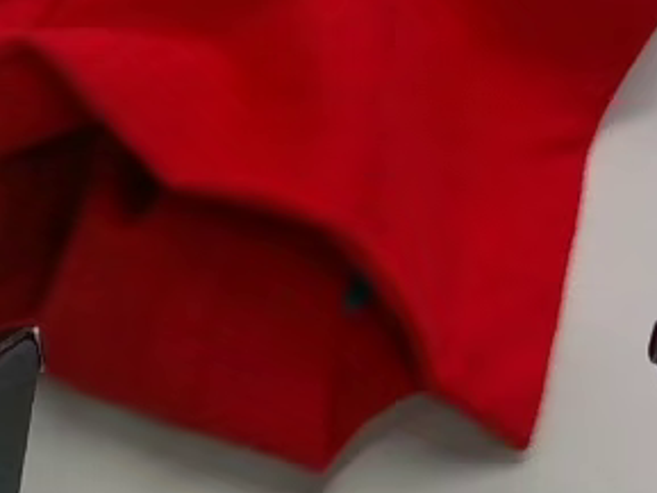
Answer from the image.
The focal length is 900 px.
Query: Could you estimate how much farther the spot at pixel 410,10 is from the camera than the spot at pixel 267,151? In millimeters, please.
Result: 33 mm.
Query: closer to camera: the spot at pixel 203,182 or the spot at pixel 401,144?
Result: The spot at pixel 203,182.
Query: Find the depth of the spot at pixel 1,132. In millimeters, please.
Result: 121 mm.
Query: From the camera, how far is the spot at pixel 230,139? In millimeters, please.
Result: 121 mm.
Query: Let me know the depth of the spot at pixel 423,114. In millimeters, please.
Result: 144 mm.
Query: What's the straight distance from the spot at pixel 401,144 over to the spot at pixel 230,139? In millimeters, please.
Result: 28 mm.
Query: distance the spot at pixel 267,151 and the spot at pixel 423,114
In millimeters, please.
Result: 32 mm.
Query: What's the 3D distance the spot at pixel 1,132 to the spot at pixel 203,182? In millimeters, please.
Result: 31 mm.
